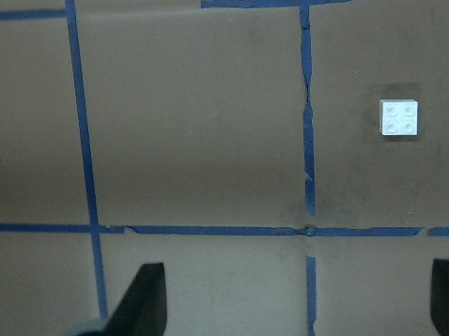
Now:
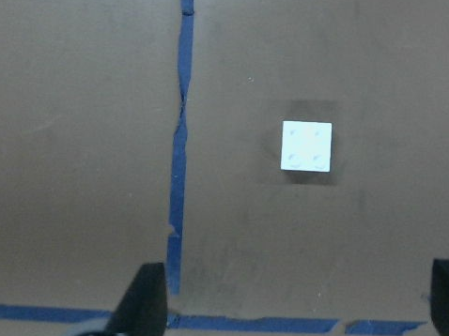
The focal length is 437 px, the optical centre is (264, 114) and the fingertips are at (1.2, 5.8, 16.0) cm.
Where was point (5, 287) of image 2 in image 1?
[202, 216]
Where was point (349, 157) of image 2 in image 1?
[429, 121]
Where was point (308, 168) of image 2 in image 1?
[402, 133]
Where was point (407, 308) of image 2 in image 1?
out of view
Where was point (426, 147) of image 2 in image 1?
out of view
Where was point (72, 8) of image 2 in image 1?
[222, 31]
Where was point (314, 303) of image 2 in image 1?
[406, 218]
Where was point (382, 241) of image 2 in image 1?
out of view
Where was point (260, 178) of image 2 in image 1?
[366, 139]
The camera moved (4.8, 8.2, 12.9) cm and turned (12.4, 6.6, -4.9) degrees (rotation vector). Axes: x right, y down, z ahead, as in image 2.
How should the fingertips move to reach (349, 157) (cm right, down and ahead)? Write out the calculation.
Same point in image 1: (429, 121)
Lens distortion: small
Corrected for the turn = (429, 121) rotated by (-12.4, -6.6, 4.9) degrees = (372, 227)
Shift in y = 227 - 157 = 70 px
Pixels from centre = 227 - 114 = 113 px
Depth = (focal length * move down - pixels from centre * move ahead) / shift = (437 * 8.2 - 113 * 12.9) / 70 = (3583.4 - 1457.7) / 70 = 2125.7 / 70 = 30.4 cm
Right of the camera = (x - centre x) * depth / focal length = (349 - 264) * 30.4 / 437 = 5.9 cm
Down from the camera = (y - centre y) * depth / focal length = (157 - 114) * 30.4 / 437 = 3.0 cm
From the fingertips = (right, down, depth) - fingertips = (5.9, 3.0, 30.4) - (1.2, 5.8, 16.0) = (4.7, -2.8, 14.4) cm
Would closing now pinch that exact spot? no
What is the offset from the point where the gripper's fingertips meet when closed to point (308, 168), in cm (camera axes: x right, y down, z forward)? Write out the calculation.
Same point in image 1: (402, 133)
Lens distortion: small
Corrected for the turn = (402, 133) rotated by (-12.4, -6.6, 4.9) degrees = (346, 238)
Shift in y = 238 - 168 = 70 px
Pixels from centre = 238 - 114 = 124 px
Depth = (focal length * move down - pixels from centre * move ahead) / shift = (437 * 8.2 - 124 * 12.9) / 70 = (3583.4 - 1599.6) / 70 = 1983.8 / 70 = 28.3 cm
Right of the camera = (x - centre x) * depth / focal length = (308 - 264) * 28.3 / 437 = 2.8 cm
Down from the camera = (y - centre y) * depth / focal length = (168 - 114) * 28.3 / 437 = 3.5 cm
From the fingertips = (right, down, depth) - fingertips = (2.8, 3.5, 28.3) - (1.2, 5.8, 16.0) = (1.6, -2.3, 12.3) cm
Would closing now pinch that exact spot? no
